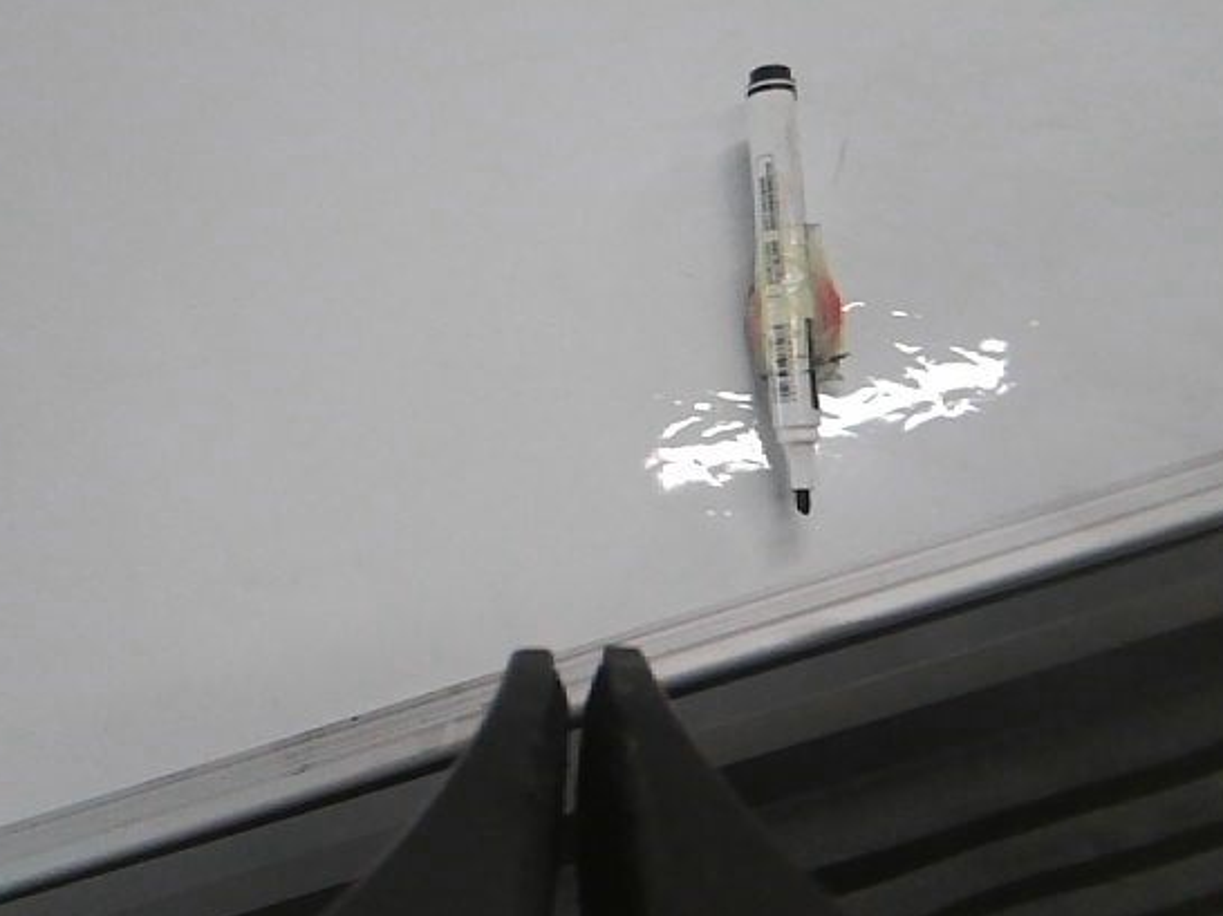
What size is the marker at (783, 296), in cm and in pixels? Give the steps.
Physical size: about 13.0 cm
Endpoints: (774, 65), (791, 488)
Size in pixels = sqrt((791 - 774)^2 + (488 - 65)^2) = 423 px
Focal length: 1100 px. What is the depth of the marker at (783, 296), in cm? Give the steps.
Depth = focal length * physical size / size in pixels = 1100 * 13.0 / 423 = 33.8 cm
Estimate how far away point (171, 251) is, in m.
0.367
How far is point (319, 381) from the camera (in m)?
0.360
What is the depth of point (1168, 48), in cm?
36.4
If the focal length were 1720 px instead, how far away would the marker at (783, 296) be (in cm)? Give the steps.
Depth = focal length * physical size / size in pixels = 1720 * 13.0 / 423 = 52.9 cm
